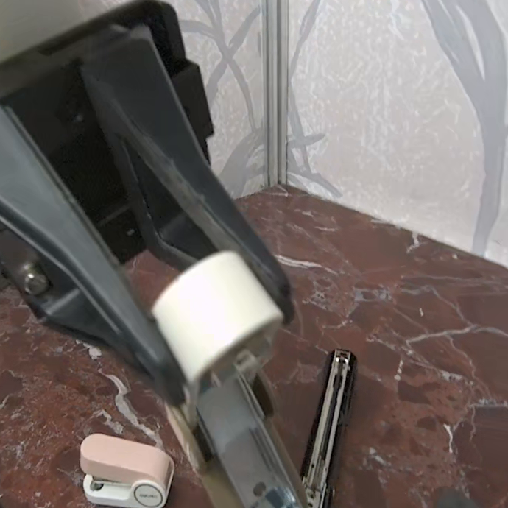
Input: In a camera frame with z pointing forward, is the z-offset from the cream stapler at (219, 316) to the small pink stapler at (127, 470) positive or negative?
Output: positive
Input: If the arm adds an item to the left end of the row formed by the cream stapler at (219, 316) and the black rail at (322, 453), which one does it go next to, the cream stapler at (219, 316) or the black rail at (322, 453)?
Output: the cream stapler
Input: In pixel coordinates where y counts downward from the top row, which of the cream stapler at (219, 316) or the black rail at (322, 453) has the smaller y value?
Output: the cream stapler
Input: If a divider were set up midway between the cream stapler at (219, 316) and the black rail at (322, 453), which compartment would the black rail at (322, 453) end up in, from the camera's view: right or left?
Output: right
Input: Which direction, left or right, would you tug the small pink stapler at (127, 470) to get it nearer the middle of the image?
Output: right
